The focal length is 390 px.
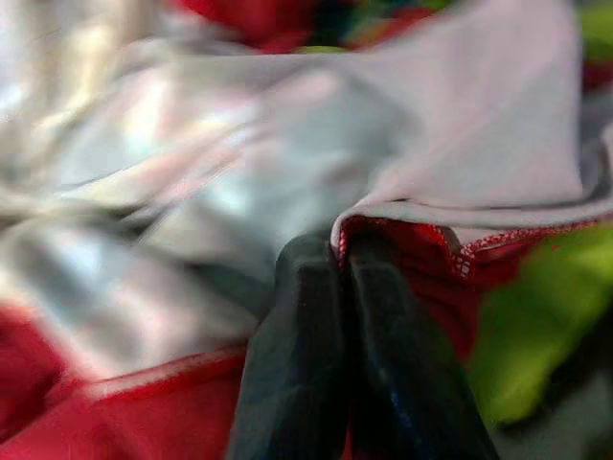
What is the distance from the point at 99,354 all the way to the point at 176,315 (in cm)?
1.7

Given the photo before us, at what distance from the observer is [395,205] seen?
90 mm

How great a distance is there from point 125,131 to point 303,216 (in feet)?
0.209

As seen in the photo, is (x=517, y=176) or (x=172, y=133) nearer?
(x=517, y=176)

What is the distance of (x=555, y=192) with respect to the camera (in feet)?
0.283

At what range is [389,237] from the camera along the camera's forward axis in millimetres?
90

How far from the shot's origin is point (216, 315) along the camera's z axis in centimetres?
8.4

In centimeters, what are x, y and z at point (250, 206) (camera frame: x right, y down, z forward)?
(-1.5, -0.6, 9.7)

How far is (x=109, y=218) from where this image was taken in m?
0.107

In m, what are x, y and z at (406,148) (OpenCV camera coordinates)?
(0.024, -0.021, 0.096)

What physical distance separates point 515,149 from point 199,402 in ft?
0.281

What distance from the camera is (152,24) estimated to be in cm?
12.4

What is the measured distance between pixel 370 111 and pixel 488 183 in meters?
0.035

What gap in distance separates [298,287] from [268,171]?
4.0 centimetres

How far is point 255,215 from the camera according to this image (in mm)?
96

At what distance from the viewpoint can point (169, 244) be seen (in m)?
0.095

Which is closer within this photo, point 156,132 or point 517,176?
point 517,176

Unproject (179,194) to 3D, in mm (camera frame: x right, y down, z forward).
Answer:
(-35, -10, 103)

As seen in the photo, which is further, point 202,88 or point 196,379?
point 202,88

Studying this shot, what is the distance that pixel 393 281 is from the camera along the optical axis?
0.069 meters

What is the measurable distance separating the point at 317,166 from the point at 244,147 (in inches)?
0.81
